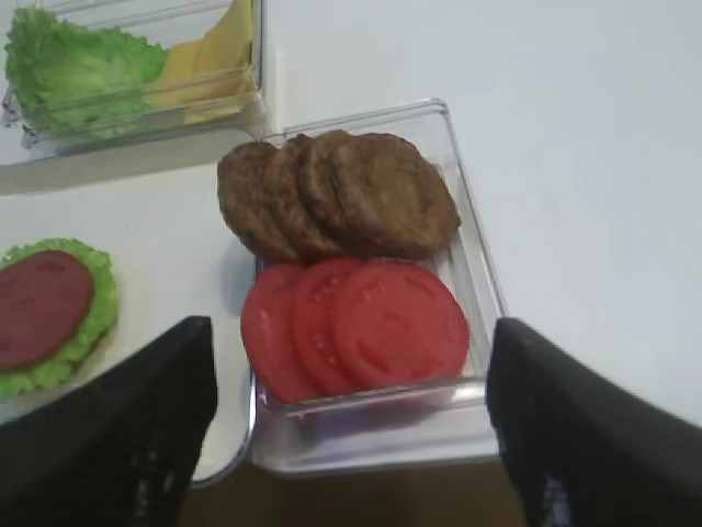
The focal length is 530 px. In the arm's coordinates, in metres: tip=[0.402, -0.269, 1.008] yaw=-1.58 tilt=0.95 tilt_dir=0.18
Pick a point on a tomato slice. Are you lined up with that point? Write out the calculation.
Tomato slice: at (400, 332)
Where the gripper would land if lowered vertically: (441, 485)
Gap right in the image ~ -0.013 m
Gap up in the image ~ 0.073 m
Image right, in the arm's axes = (cos(yaw), sin(yaw)) = (cos(-1.58), sin(-1.58)) = (-0.009, -1.000)
Image up, in the arm's axes = (-sin(yaw), cos(yaw)) = (1.000, -0.009)
Move = gap right * image right + gap up * image up = -0.013 * (-0.009, -1.000) + 0.073 * (1.000, -0.009) = (0.073, 0.012) m
Target = tip + move = (0.402, -0.269) + (0.073, 0.012) = (0.475, -0.257) m
Length of the move = sqrt(0.073**2 + 0.012**2) = 0.074 m
Lined up (within 0.02 m)? 0.074 >= 0.02, so no
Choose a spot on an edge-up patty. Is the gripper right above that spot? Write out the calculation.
Edge-up patty: at (393, 197)
Where the gripper would land if lowered vertically: (441, 485)
Gap right in the image ~ -0.011 m
Gap up in the image ~ 0.155 m
Image right, in the arm's axes = (cos(yaw), sin(yaw)) = (cos(-1.58), sin(-1.58)) = (-0.009, -1.000)
Image up, in the arm's axes = (-sin(yaw), cos(yaw)) = (1.000, -0.009)
Move = gap right * image right + gap up * image up = -0.011 * (-0.009, -1.000) + 0.155 * (1.000, -0.009) = (0.155, 0.010) m
Target = tip + move = (0.402, -0.269) + (0.155, 0.010) = (0.557, -0.259) m
Length of the move = sqrt(0.155**2 + 0.010**2) = 0.155 m
Lined up (within 0.02 m)? 0.155 >= 0.02, so no
